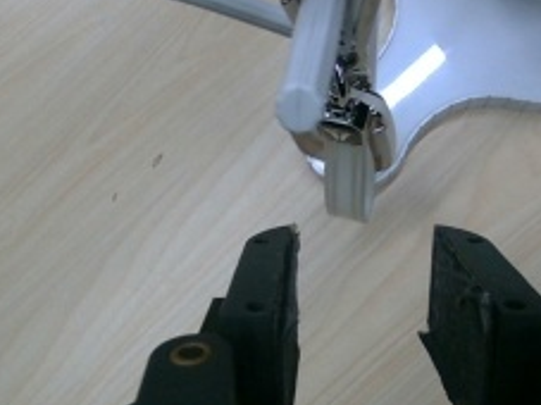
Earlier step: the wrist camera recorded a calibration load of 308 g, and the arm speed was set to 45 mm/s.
Judging from the image, how far is the spot at pixel (337, 401) from the shiny metal clip at (351, 101)? 18.2 cm
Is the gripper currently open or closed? It is open.
What's the range from the camera to the spot at pixel (487, 58)? 27.6 cm
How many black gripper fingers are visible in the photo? Two black gripper fingers are visible.
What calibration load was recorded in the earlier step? The recorded calibration load was 308 g.
Find the distance between the spot at pixel (51, 91) and the spot at pixel (29, 222). 8.1 cm
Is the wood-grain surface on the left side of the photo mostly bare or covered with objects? The wood-grain surface on the left side is mostly bare.
Give me the range from the camera to the shiny metal clip at (351, 101). 16.2 cm
